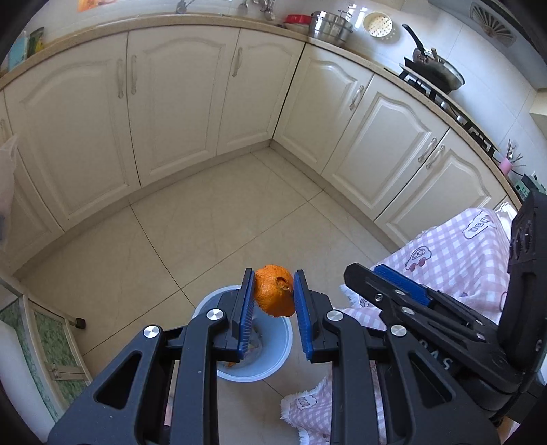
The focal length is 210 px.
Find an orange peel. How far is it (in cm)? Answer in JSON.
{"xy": [275, 291], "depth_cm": 11.9}
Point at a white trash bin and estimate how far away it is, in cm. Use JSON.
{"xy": [283, 345], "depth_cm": 46.9}
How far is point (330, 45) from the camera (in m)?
0.719
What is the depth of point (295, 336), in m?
0.703
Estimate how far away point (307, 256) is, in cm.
93.6
